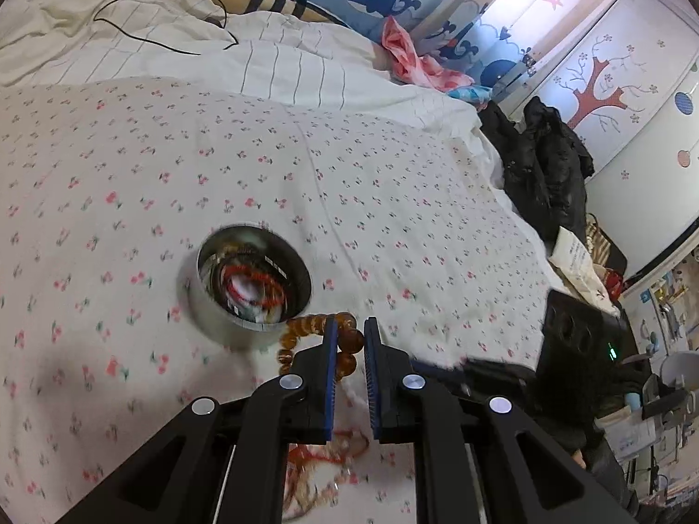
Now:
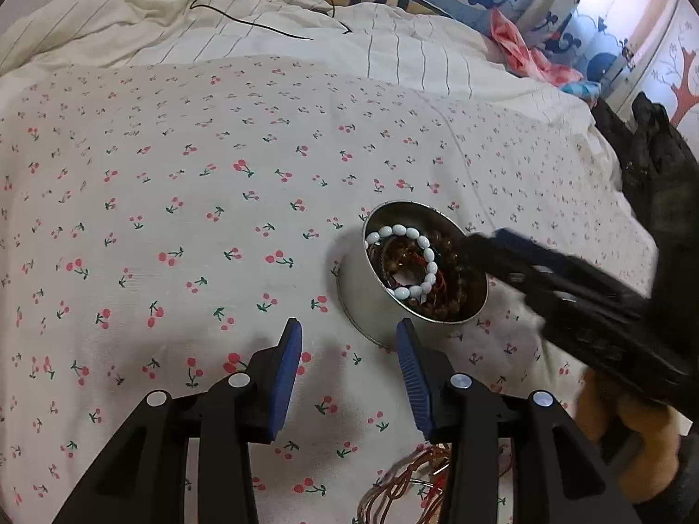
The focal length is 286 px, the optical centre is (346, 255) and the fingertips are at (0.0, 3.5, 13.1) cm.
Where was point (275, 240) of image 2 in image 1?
[138, 263]
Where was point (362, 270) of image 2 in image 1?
[197, 286]
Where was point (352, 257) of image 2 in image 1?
[193, 275]
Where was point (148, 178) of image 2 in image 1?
[42, 212]
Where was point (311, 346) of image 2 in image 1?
[168, 350]
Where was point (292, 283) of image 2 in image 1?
[152, 299]
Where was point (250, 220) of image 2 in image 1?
[119, 247]
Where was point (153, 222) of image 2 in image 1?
[47, 254]
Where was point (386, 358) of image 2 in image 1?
[230, 356]
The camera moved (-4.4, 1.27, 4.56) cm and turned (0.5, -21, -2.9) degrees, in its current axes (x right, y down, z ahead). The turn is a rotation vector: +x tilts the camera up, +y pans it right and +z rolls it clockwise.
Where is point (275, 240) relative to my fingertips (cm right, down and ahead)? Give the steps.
Same point in image 1: (138, 263)
Lens distortion: significant, but it mostly cancels in the depth
With the camera's turn undone = (138, 263) rotated by (-0.5, 21, 2.9) degrees = (269, 258)
Disparity in y = 258 - 240 = 18 px
Pixels from centre = 258 - 255 = 3 px
Depth = (focal length · move down - pixels from centre · move ahead) / disparity = (286 · 1.27 - 3 · 4.56) / 18 = (363.22 - 13.68) / 18 = 349.54 / 18 = 19.4 cm
Right of the camera = (x - centre x) · depth / focal length = (275 - 346) · 19.4 / 286 = -4.8 cm
Down from the camera = (y - centre y) · depth / focal length = (240 - 255) · 19.4 / 286 = -1.0 cm
From the fingertips = (right, down, depth) - fingertips = (-4.8, -1.0, 19.4) - (0.0, 3.5, 13.1) = (-4.8, -4.5, 6.3) cm
Is that point where the fingertips would close? no
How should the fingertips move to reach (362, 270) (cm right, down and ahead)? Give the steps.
Same point in image 1: (197, 286)
Lens distortion: too large to triangulate
Depth by eye ≈ 16.4 cm
Right of the camera = (x - centre x) · depth / focal length = (362 - 346) · 16.4 / 286 = 0.9 cm
Down from the camera = (y - centre y) · depth / focal length = (270 - 255) · 16.4 / 286 = 0.9 cm
From the fingertips = (right, down, depth) - fingertips = (0.9, 0.9, 16.4) - (0.0, 3.5, 13.1) = (0.9, -2.6, 3.3) cm
Is that point where the fingertips would close? no
